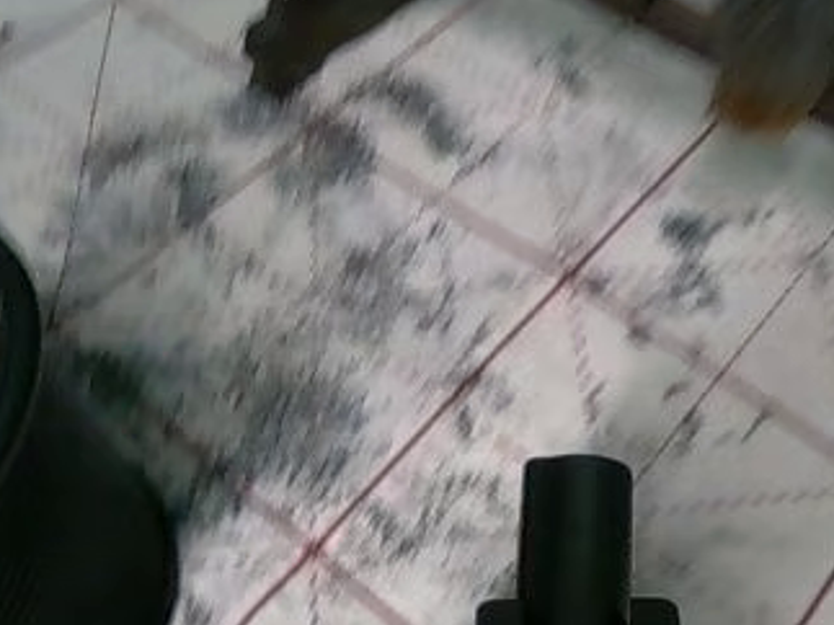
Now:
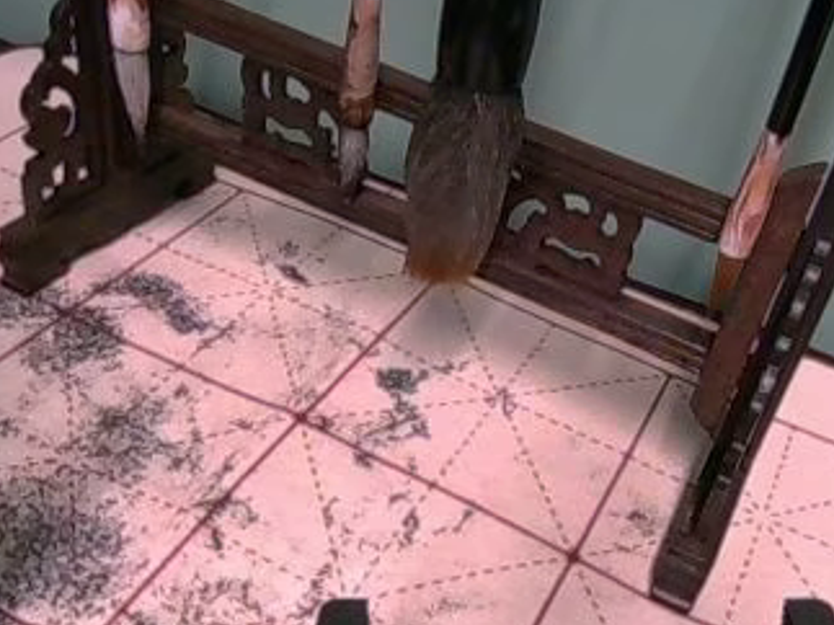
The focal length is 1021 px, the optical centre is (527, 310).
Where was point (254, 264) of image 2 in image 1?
[526, 68]
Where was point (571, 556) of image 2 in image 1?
out of view
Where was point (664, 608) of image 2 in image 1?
out of view
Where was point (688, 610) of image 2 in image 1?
out of view
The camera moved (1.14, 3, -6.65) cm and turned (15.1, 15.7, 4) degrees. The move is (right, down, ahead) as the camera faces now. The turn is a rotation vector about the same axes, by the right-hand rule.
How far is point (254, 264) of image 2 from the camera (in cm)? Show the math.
Match in image 1: (526, 68)
Lens distortion: small
Without the rotation = (526, 68) rotated by (-15.1, -15.7, -4) degrees = (234, 350)
Parallax in y = 350 - 264 = 86 px
Pixels from centre = 350 - 310 = 40 px
Depth = (focal length × move down - pixels from centre × move ahead) / parallax = (1021 × 3 - 40 × (-6.65)) / 86 = (3063 - (-266)) / 86 = 3329 / 86 = 38.7 cm
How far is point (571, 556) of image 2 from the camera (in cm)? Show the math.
Match in image 1: out of view, so can't triangulate
Depth by eye ≈ 31.1 cm
